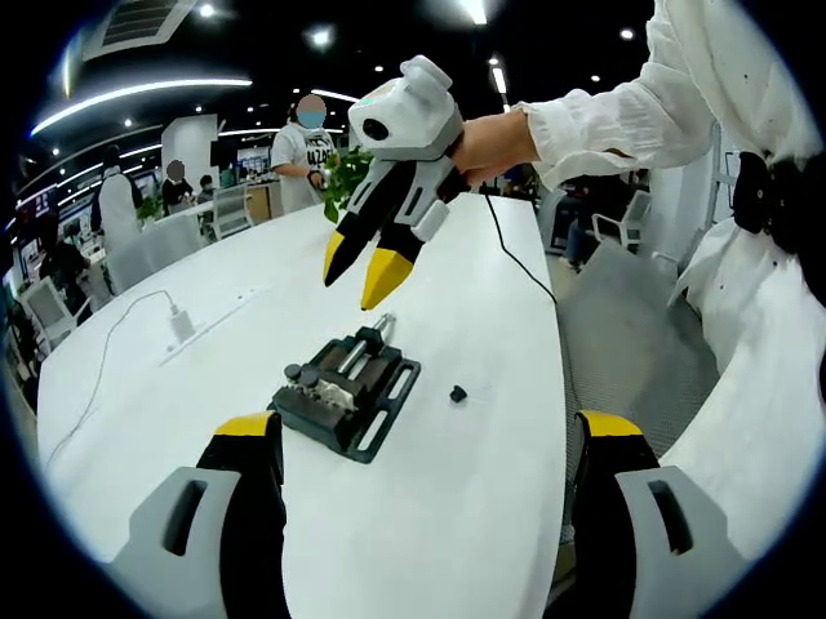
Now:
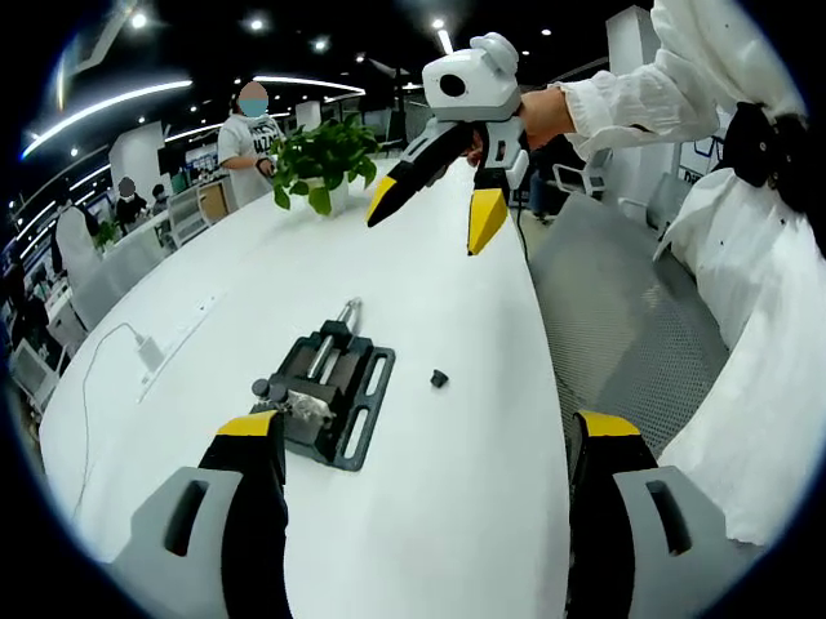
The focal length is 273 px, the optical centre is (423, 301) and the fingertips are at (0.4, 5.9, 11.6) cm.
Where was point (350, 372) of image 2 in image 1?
[377, 374]
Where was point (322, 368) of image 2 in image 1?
[352, 366]
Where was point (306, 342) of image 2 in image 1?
[339, 343]
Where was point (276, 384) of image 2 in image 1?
[308, 372]
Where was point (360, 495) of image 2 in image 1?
[368, 489]
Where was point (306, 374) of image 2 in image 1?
[337, 369]
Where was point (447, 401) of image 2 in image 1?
[464, 416]
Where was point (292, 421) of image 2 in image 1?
[316, 405]
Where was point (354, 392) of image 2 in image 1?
[377, 394]
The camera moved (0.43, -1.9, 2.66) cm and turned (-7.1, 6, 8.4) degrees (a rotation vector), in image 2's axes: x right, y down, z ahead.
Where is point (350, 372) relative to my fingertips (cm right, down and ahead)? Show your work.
Match in image 1: (377, 374)
Lens distortion: small
Corrected for the turn = (377, 374) rotated by (7.1, -6, -8.4) degrees = (357, 348)
Shift in y = 348 - 372 = -24 px
Pixels from centre = 348 - 301 = 47 px
Depth = (focal length * move down - pixels from centre * move ahead) / shift = (273 * (-1.9) - 47 * 2.66) / (-24) = (-518.7 - 125.02) / (-24) = -643.72 / (-24) = 26.8 cm
Right of the camera: about -7.6 cm
Down from the camera: about 7.3 cm
Offset = (right, down, depth) - fingertips = (-7.6, 7.3, 26.8) - (0.4, 5.9, 11.6) = (-8.0, 1.4, 15.2) cm
Between the fingers? no
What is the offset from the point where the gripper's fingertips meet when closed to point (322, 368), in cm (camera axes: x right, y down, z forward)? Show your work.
Match in image 1: (352, 366)
Lens distortion: small
Corrected for the turn = (352, 366) rotated by (7.1, -6, -8.4) degrees = (331, 344)
Shift in y = 344 - 368 = -24 px
Pixels from centre = 344 - 301 = 43 px
Depth = (focal length * move down - pixels from centre * move ahead) / shift = (273 * (-1.9) - 43 * 2.66) / (-24) = (-518.7 - 114.38) / (-24) = -633.08 / (-24) = 26.4 cm
Right of the camera: about -10.6 cm
Down from the camera: about 6.9 cm
Offset = (right, down, depth) - fingertips = (-10.6, 6.9, 26.4) - (0.4, 5.9, 11.6) = (-11.0, 1.0, 14.8) cm
Between the fingers? no
